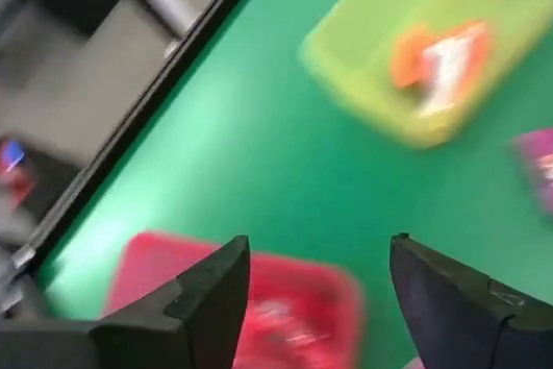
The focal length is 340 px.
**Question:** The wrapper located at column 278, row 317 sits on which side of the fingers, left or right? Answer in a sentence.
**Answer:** The side of the gripper that the wrapper located at column 278, row 317 is on is the left.

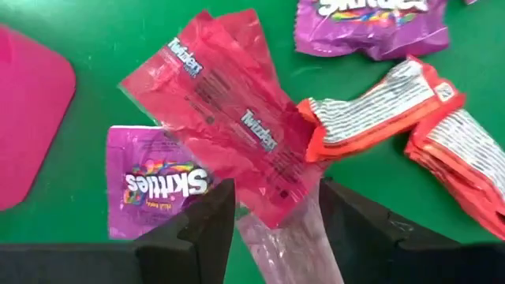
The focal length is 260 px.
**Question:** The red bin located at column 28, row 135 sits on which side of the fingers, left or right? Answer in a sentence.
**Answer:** The side of the gripper that the red bin located at column 28, row 135 is on is the left.

